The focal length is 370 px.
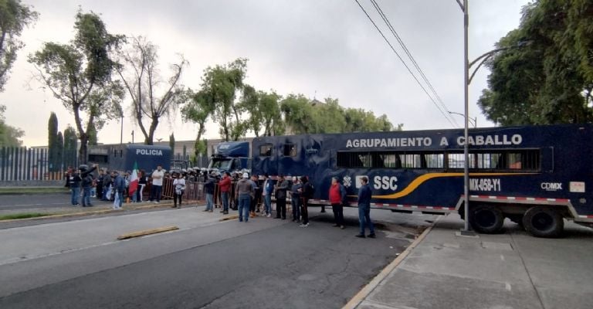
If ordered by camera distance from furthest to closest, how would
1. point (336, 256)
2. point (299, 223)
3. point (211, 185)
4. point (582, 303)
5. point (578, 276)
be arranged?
point (211, 185), point (299, 223), point (336, 256), point (578, 276), point (582, 303)

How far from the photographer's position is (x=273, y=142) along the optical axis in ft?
52.0

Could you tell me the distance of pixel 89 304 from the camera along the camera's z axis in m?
5.16

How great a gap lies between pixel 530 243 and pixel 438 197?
9.81 feet

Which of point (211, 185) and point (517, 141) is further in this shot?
point (211, 185)

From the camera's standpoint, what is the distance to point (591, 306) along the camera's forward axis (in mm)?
5309

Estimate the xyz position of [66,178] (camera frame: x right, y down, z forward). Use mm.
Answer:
(-16200, 1710, 25938)

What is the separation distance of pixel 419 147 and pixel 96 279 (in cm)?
1025

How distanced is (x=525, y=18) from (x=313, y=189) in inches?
478

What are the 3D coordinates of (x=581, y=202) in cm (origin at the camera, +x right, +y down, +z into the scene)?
(814, 136, 1056)

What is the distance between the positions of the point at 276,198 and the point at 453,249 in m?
7.14

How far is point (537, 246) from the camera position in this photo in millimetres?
9758

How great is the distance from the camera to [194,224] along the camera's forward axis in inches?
494

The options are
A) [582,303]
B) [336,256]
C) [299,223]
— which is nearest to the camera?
[582,303]

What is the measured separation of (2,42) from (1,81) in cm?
255

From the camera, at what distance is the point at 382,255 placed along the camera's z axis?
8.83m

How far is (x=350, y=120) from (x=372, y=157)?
1513 inches

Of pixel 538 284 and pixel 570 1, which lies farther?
pixel 570 1

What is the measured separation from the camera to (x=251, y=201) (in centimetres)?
1498

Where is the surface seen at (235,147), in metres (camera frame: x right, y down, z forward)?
(-4.01, -0.43, 24.11)

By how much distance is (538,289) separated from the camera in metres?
6.04

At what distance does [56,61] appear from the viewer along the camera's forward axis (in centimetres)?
2541

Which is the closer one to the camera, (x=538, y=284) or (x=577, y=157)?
(x=538, y=284)
